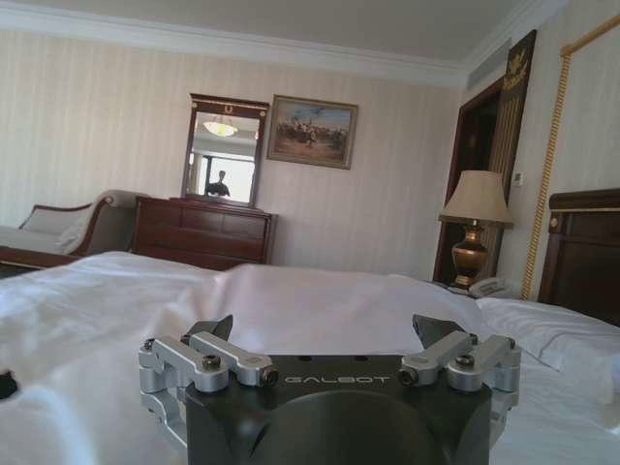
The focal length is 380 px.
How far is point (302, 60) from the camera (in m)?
3.540
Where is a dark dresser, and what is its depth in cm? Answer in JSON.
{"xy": [205, 234], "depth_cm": 317.6}
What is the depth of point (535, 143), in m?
2.167
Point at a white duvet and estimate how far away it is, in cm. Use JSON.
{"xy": [76, 322], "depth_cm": 84.4}
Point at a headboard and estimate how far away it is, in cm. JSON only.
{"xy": [579, 281], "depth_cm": 160.9}
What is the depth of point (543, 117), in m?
2.115
